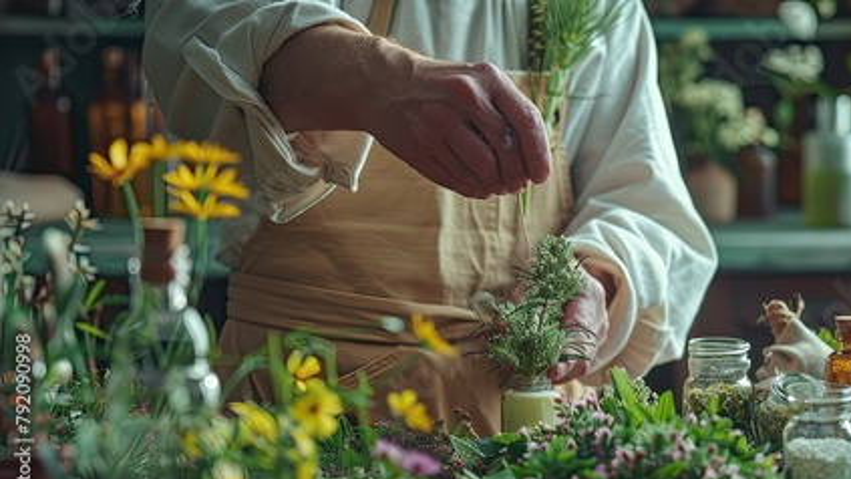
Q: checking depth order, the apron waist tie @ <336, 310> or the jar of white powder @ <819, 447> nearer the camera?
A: The jar of white powder, by the look of it.
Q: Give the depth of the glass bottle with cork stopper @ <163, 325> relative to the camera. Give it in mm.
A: About 1733 mm from the camera.
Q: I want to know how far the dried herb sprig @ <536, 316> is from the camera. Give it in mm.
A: Its depth is about 1988 mm.
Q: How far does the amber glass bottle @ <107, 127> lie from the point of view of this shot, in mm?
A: Roughly 3450 mm.
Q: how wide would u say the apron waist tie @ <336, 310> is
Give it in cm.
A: Around 4.1 cm, I'd say.
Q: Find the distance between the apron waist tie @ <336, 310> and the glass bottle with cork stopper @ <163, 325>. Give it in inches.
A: Close to 18.4 in.
